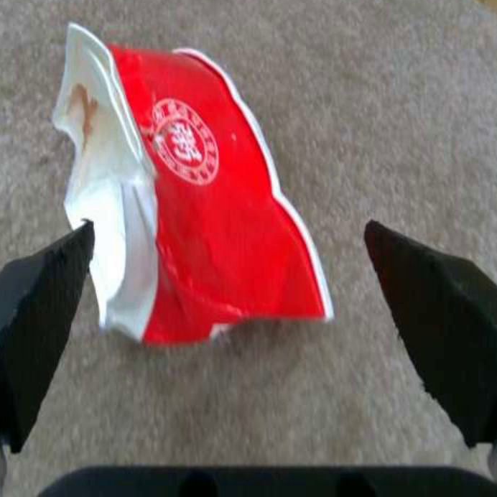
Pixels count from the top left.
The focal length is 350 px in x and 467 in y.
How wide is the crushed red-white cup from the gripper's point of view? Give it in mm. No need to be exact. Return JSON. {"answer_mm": 105}
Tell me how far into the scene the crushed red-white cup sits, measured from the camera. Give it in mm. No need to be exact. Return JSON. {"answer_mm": 134}
